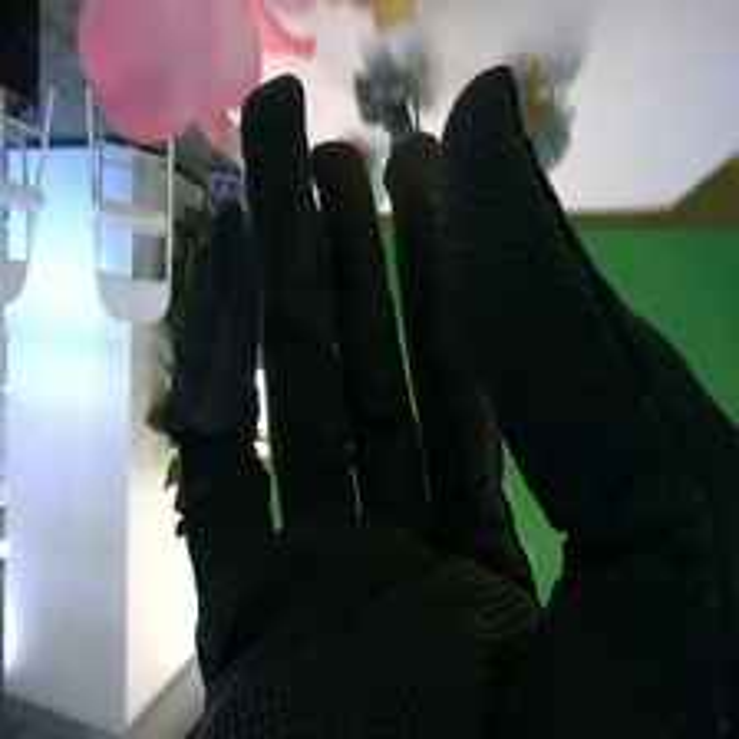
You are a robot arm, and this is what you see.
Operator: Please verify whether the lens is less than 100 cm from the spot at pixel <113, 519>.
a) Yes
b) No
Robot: b
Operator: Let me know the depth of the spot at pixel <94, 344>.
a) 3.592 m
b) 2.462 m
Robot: b
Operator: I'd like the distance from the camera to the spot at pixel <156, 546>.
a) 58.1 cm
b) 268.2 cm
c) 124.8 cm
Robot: b
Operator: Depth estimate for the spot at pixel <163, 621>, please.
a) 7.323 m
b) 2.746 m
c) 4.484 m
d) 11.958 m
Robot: b
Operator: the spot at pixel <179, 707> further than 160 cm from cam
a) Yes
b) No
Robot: a
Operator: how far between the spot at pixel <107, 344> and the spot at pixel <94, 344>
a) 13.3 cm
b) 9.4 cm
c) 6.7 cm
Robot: b
